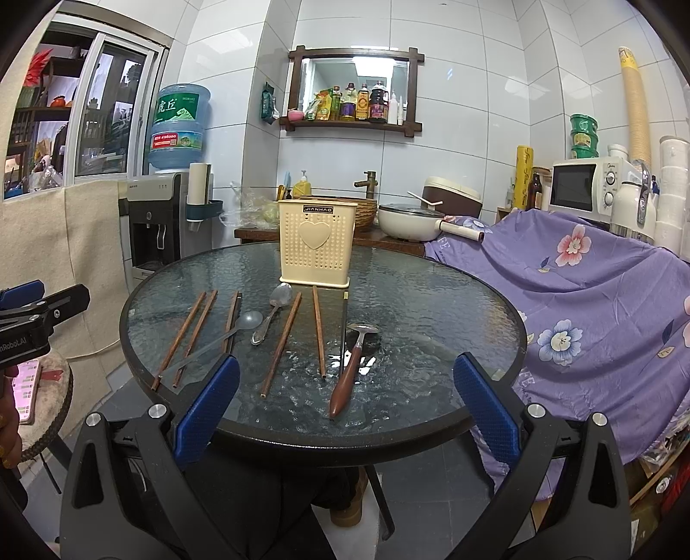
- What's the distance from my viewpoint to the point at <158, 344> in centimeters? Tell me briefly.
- 26.4 cm, roughly.
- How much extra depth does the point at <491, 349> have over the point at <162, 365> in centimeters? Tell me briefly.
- Around 9.7 cm, I think.
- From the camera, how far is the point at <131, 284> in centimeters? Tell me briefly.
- Estimated at 96.5 cm.
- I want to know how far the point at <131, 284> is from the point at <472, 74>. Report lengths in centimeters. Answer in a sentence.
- My estimate is 215.5 cm.
